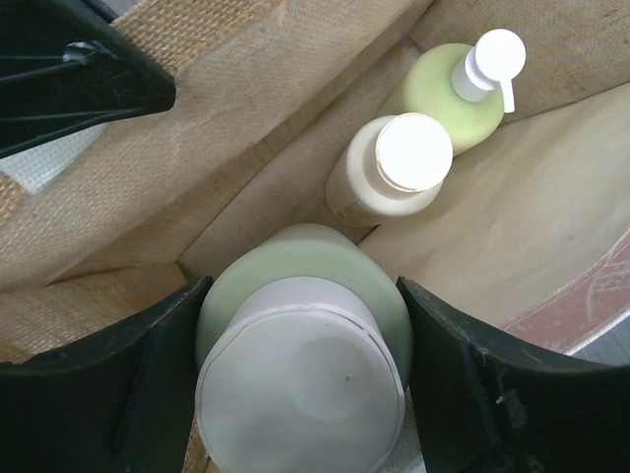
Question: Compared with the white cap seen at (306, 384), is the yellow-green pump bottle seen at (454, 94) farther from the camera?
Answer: Yes.

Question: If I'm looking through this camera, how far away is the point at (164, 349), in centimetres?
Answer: ~10.0 centimetres.

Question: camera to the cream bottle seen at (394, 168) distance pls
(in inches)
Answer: ~8.6 inches.

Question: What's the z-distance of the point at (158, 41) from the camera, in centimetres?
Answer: ~14.3 centimetres.

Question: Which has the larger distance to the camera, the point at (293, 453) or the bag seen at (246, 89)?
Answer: The bag seen at (246, 89).

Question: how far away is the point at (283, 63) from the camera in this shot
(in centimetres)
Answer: ~18.5 centimetres.

